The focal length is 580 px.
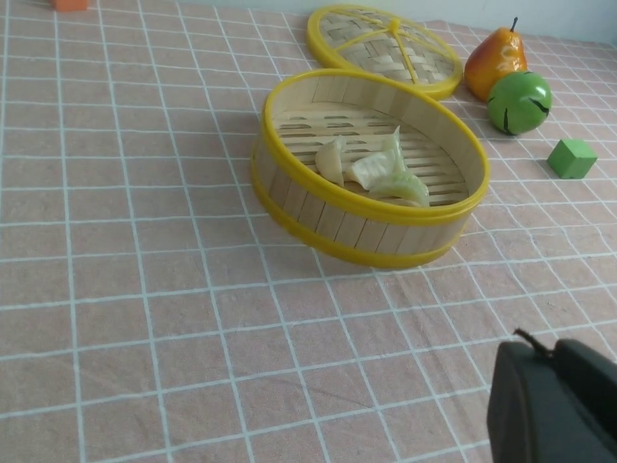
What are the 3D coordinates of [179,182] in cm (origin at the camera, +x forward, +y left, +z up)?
(53.5, 11.8, 4.4)

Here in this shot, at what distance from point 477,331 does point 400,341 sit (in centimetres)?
8.0

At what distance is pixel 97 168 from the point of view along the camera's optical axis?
519 mm

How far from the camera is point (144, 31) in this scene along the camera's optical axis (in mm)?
722

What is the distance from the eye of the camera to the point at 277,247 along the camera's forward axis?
50.8 cm

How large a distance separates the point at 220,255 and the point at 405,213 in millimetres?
156

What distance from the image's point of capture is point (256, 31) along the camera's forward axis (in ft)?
2.665

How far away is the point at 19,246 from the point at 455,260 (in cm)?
38.0

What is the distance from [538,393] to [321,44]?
72.0cm

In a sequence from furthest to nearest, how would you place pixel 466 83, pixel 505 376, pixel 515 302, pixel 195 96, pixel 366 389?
pixel 466 83, pixel 195 96, pixel 515 302, pixel 366 389, pixel 505 376

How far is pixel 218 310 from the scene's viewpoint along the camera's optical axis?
0.441m

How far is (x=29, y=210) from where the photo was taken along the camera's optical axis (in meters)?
0.464

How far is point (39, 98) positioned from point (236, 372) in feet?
1.140

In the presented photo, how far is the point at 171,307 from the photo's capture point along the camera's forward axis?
0.431 metres

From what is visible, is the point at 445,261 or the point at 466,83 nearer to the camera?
the point at 445,261

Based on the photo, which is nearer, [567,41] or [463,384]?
[463,384]

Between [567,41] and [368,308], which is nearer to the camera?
[368,308]

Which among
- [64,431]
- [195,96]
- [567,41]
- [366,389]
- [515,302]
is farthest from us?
[567,41]

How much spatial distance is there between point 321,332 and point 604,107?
0.730 m

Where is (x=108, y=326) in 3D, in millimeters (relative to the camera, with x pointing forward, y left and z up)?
(405, 138, -66)

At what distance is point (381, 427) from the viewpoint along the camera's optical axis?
405 millimetres

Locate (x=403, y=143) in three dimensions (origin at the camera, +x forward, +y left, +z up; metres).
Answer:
(0.588, -0.097, 0.089)

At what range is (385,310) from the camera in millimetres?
491
